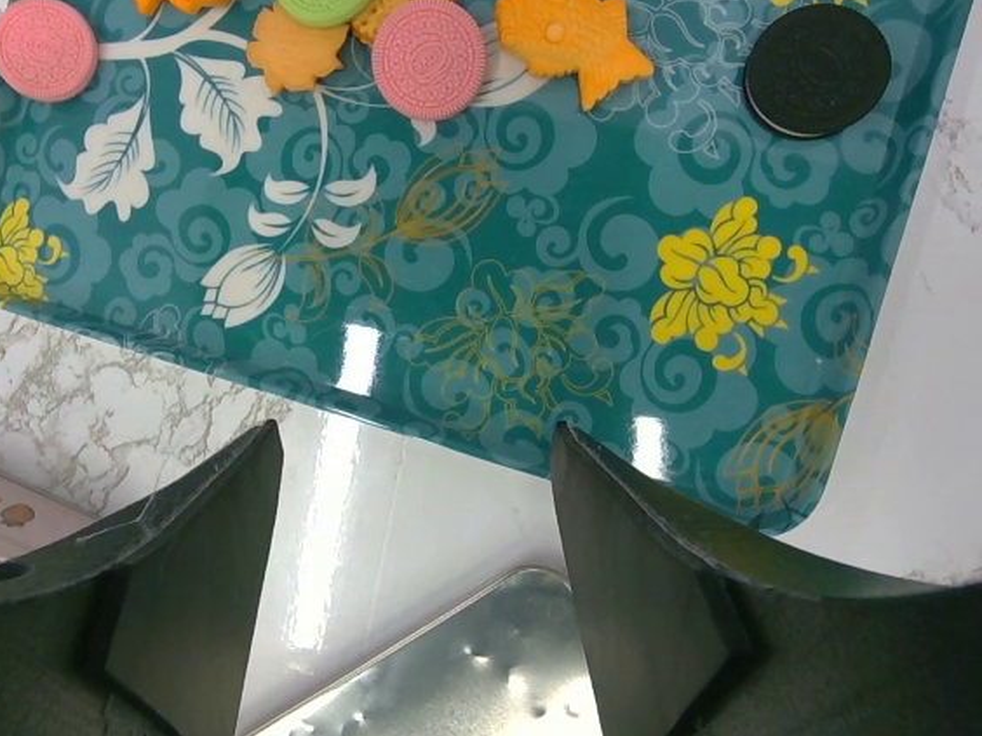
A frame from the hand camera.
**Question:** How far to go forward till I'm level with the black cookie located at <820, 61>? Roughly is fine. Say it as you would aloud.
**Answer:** One hundred forty-nine millimetres.

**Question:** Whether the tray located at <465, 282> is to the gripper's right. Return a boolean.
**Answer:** True

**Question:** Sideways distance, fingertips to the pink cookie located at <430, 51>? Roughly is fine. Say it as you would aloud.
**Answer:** Seven millimetres right.

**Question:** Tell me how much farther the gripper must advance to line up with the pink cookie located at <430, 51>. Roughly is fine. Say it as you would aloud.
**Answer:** One hundred seventy-four millimetres.

